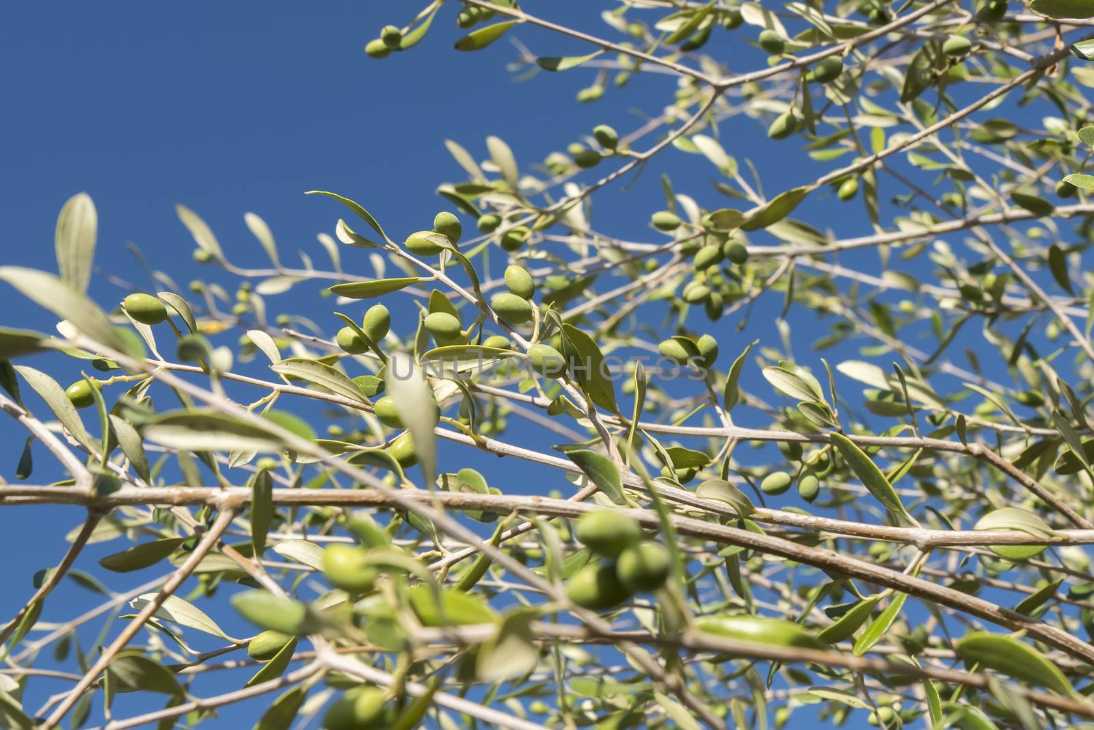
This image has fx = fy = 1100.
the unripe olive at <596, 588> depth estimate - 33.0 centimetres.
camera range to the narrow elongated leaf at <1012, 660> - 38.3 centimetres.
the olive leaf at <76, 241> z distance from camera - 40.9 centimetres.
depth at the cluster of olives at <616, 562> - 33.6 centimetres.
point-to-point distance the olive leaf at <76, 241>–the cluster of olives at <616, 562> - 23.5 centimetres.
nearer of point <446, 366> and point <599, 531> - Point <599, 531>.
